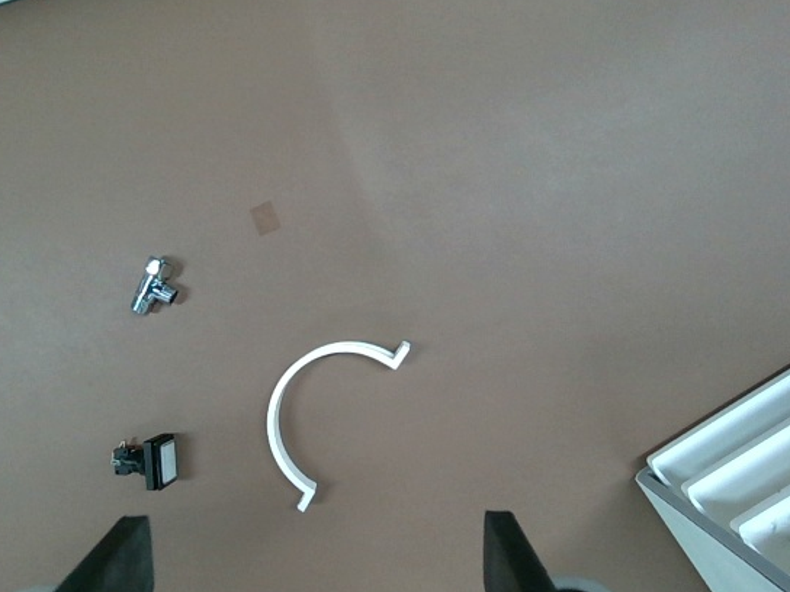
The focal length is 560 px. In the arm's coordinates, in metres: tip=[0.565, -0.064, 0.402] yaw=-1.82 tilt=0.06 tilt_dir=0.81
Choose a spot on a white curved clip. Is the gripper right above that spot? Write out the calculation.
White curved clip: at (382, 356)
Going straight down, the gripper lands at: (365, 351)
Offset right in the image ≈ 0.017 m
Offset up in the image ≈ -0.005 m
Image right, in the arm's axes = (cos(yaw), sin(yaw)) = (cos(-1.82), sin(-1.82)) = (-0.247, -0.969)
Image up, in the arm's axes = (-sin(yaw), cos(yaw)) = (0.969, -0.247)
Move = offset right × image right + offset up × image up = 0.017 × (-0.247, -0.969) + (-0.005) × (0.969, -0.247) = (-0.009, -0.015) m
Target = tip + move = (0.565, -0.064) + (-0.009, -0.015) = (0.556, -0.079) m
Length of the move = √((-0.009)² + (-0.015)²) = 0.017 m
Lined up (within 0.02 m)? 0.017 < 0.02, so yes
